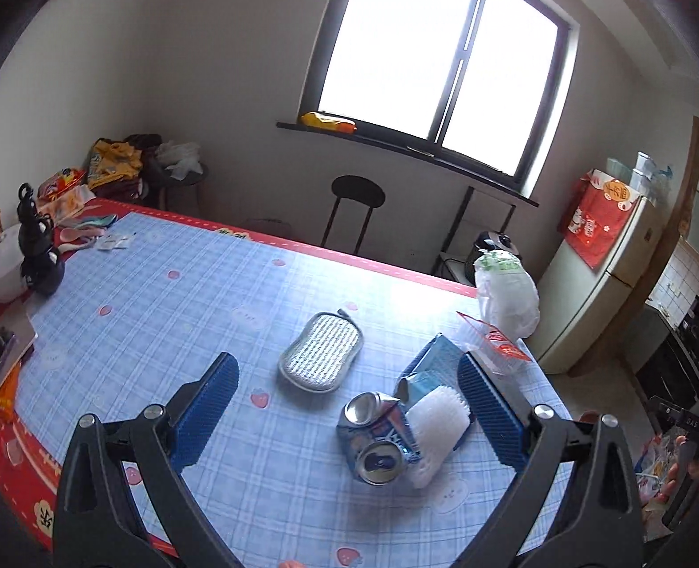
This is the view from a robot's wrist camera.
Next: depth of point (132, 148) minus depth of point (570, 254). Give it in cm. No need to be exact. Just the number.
-54
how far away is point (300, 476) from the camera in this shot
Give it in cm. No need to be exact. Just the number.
25
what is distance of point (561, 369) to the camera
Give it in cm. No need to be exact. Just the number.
149
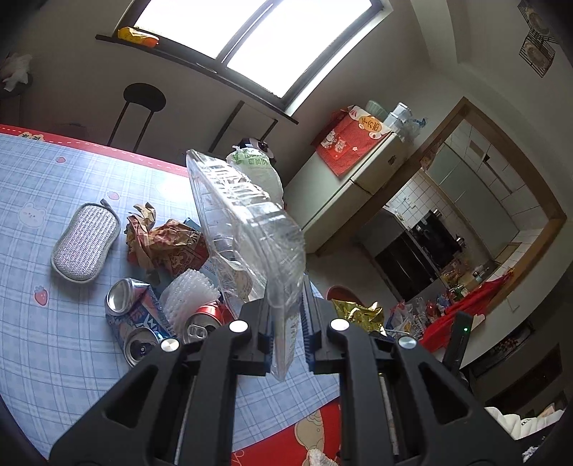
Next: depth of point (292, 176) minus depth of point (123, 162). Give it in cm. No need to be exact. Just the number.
173
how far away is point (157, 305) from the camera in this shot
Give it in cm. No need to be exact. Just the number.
22
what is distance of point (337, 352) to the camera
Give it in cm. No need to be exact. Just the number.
7
